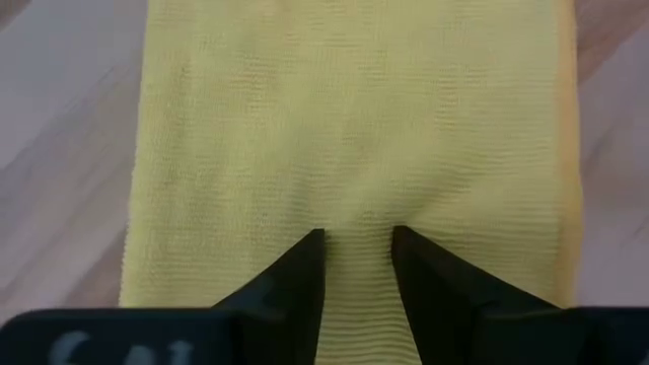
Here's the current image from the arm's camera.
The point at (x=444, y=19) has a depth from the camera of 11.0 cm.
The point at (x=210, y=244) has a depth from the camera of 10.5 cm.
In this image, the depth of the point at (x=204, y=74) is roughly 10.9 cm.
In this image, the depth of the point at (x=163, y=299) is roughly 10.3 cm.
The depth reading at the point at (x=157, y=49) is 10.9 cm.
